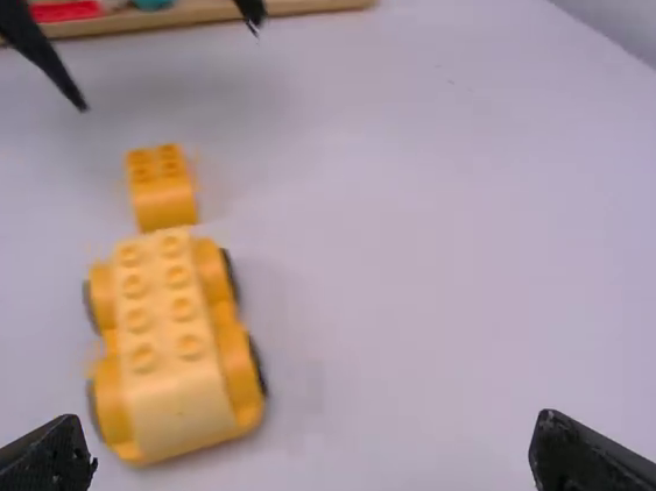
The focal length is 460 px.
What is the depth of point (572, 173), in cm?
28.5
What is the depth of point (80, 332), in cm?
20.7
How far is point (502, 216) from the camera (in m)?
0.258
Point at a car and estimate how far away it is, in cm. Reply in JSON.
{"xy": [171, 347], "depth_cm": 15.8}
